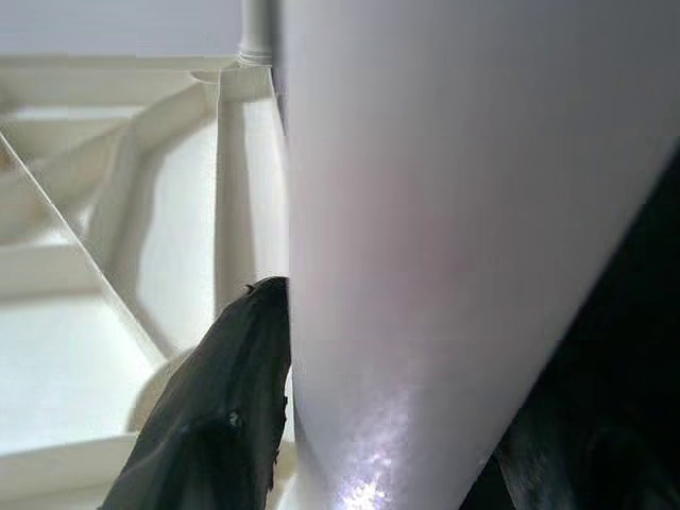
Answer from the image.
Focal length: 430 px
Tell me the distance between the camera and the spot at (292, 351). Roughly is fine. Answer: About 3 in
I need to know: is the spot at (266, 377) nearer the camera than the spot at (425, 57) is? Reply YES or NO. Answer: NO
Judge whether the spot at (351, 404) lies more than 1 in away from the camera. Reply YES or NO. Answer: YES
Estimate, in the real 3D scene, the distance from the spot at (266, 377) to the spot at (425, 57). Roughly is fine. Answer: About 2 in
